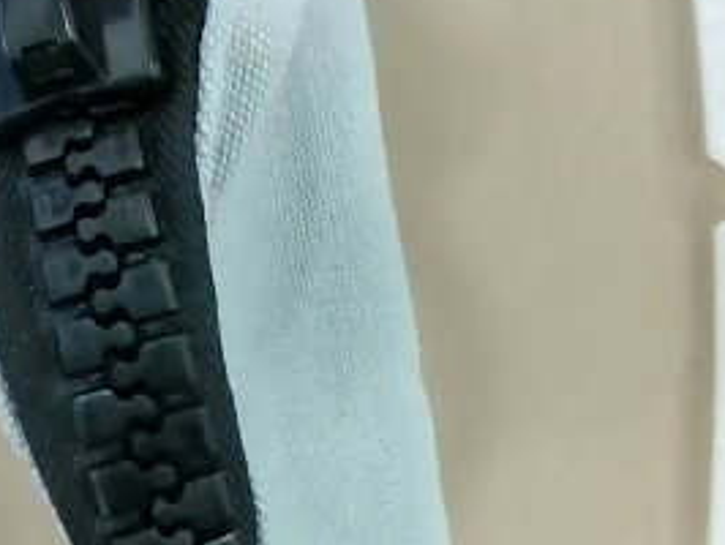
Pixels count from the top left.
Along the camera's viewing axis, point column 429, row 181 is 30.2 centimeters out.
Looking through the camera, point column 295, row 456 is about 17.8 centimeters away.
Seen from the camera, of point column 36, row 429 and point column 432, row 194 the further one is point column 432, row 194.
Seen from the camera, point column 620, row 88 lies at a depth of 30.2 centimeters.
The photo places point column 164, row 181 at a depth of 10.9 centimeters.
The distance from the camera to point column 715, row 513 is 34.1 centimeters.
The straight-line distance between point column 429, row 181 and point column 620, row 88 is 6.8 centimeters.
